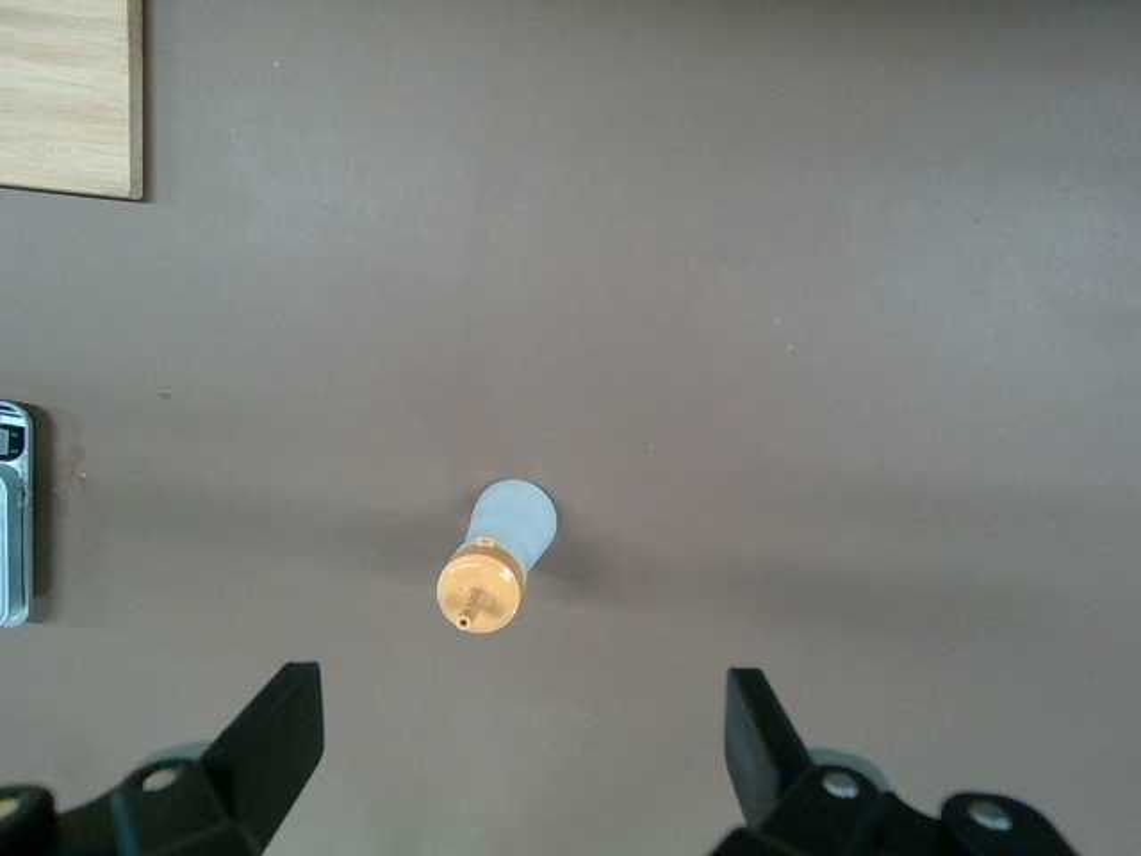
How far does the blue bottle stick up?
17.6 centimeters
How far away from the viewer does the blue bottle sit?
49.5 centimeters
